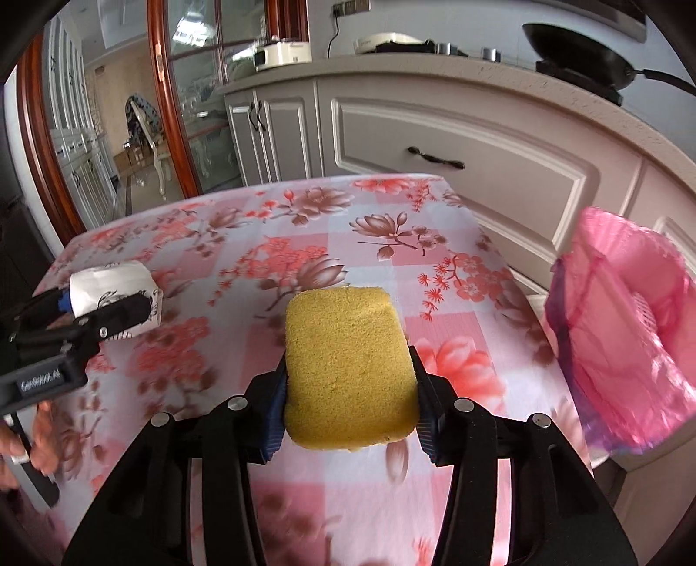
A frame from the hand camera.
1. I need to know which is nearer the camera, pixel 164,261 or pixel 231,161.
Pixel 164,261.
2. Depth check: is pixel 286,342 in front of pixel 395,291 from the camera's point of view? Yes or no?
Yes.
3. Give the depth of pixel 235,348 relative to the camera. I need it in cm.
About 17.6 cm.
